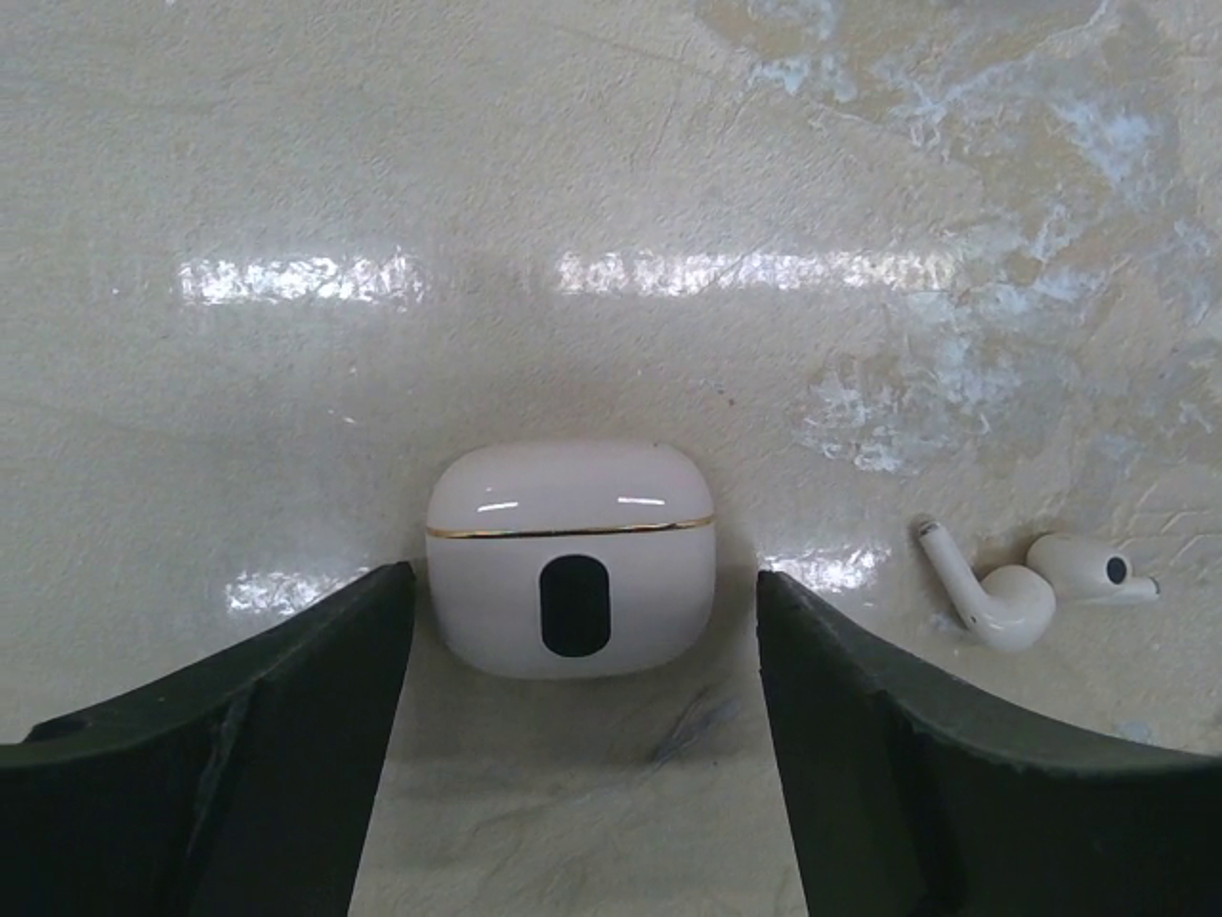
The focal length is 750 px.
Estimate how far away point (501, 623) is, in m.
0.13
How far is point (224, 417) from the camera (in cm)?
14.5
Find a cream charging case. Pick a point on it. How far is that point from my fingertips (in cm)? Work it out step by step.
Where the fingertips would meet: pixel (582, 588), depth: about 14.8 cm
Cream charging case: pixel (569, 549), depth: about 12.9 cm
Forward = object depth - fingertip depth = 12.9 - 14.8 = -1.9 cm
Right of the fingertips: about -0.1 cm
Down from the fingertips: about -1.0 cm
Distance = sqrt(forward^2 + right^2 + down^2) = sqrt((-1.9)^2 + (-0.1)^2 + (-1.0)^2) = 2.1 cm
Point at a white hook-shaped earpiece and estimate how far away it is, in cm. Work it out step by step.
Pixel: (1083, 572)
Opposite edges: (1092, 602), (1095, 541)
Apparent size = sqrt((1095 - 1092)^2 + (602 - 541)^2) = 61 px
Actual size: about 1.2 cm
Depth = focal length * actual size / apparent size = 750 * 1.2 / 61 = 14.8 cm
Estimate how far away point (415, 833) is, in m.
0.16
